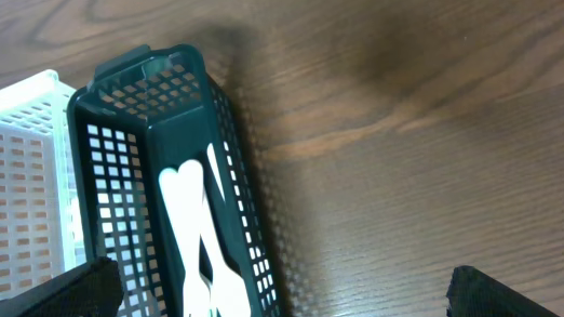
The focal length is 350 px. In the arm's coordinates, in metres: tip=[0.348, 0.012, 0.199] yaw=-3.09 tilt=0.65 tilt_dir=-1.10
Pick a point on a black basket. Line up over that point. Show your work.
Black basket: at (149, 114)
Spot straight below the gripper: (357, 240)
Gap right in the picture ≈ -0.188 m
Gap up in the picture ≈ 0.116 m
Picture right, in the arm's axes = (cos(yaw), sin(yaw)) = (cos(-3.09), sin(-3.09)) = (-0.999, -0.052)
Picture up, in the arm's axes = (-sin(yaw), cos(yaw)) = (0.052, -0.999)
Move = gap right × picture right + gap up × picture up = -0.188 × (-0.999, -0.052) + 0.116 × (0.052, -0.999) = (0.194, -0.106) m
Goal = tip + move = (0.348, 0.012) + (0.194, -0.106) = (0.542, -0.094) m
Distance to move = √(0.194² + (-0.106)²) = 0.221 m
Lined up before moving (within 0.02 m)? 0.221 ≥ 0.02, so no
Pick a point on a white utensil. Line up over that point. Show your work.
White utensil: at (180, 183)
Spot straight below the gripper: (357, 240)
Gap right in the picture ≈ -0.158 m
Gap up in the picture ≈ 0.050 m
Picture right, in the arm's axes = (cos(yaw), sin(yaw)) = (cos(-3.09), sin(-3.09)) = (-0.999, -0.052)
Picture up, in the arm's axes = (-sin(yaw), cos(yaw)) = (0.052, -0.999)
Move = gap right × picture right + gap up × picture up = -0.158 × (-0.999, -0.052) + 0.050 × (0.052, -0.999) = (0.160, -0.042) m
Goal = tip + move = (0.348, 0.012) + (0.160, -0.042) = (0.508, -0.030) m
Distance to move = √(0.160² + (-0.042)²) = 0.165 m
Lined up before moving (within 0.02 m)? 0.165 ≥ 0.02, so no
